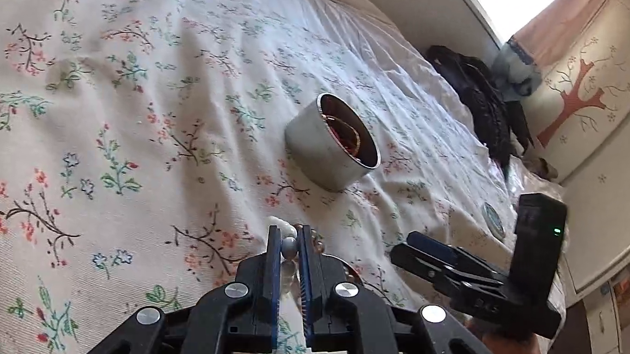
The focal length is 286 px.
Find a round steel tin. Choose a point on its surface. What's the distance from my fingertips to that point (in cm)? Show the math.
Where the fingertips would meet: pixel (283, 237), depth ≈ 13.1 cm
Round steel tin: pixel (331, 150), depth ≈ 26.2 cm
Ahead = object depth - fingertip depth = 26.2 - 13.1 = 13.1 cm
Right of the fingertips ≈ 4.4 cm
Down from the fingertips ≈ -4.6 cm
Distance = sqrt(ahead^2 + right^2 + down^2) = sqrt(13.1^2 + 4.4^2 + (-4.6)^2) = 14.6 cm
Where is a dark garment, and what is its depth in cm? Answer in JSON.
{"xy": [485, 102], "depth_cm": 92.2}
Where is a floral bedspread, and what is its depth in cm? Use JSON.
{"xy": [78, 93], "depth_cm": 15.3}
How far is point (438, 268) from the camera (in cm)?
18.3
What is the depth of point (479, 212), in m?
0.483
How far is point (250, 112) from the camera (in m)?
0.273
